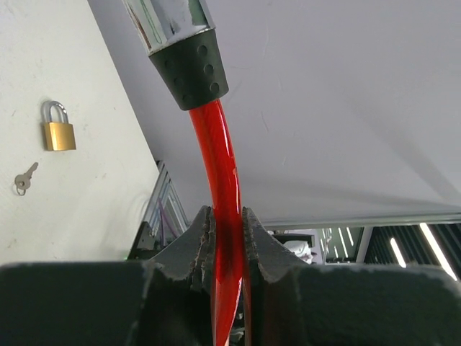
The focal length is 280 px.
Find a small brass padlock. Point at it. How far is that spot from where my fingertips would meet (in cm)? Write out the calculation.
Where the fingertips would meet: pixel (230, 210), depth ≈ 14.9 cm
Small brass padlock: pixel (60, 136), depth ≈ 40.2 cm
Forward = object depth - fingertip depth = 40.2 - 14.9 = 25.3 cm
Right of the fingertips ≈ -24.5 cm
Down from the fingertips ≈ -7.4 cm
Total distance = √(forward² + right² + down²) = √(25.3² + (-24.5)² + (-7.4)²) = 36.0 cm
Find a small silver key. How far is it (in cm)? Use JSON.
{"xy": [23, 179], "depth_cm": 35.1}
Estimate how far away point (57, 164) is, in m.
0.411
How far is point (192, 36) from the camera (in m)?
0.086
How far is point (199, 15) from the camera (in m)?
0.085
